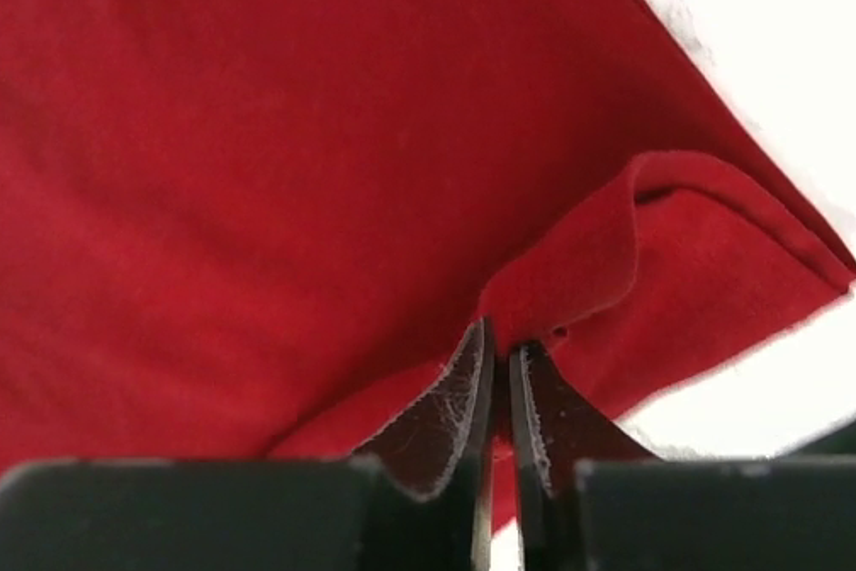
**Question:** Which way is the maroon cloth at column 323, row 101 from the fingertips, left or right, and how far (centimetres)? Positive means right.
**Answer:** -5.6

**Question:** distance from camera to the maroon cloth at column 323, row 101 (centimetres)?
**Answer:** 20.7

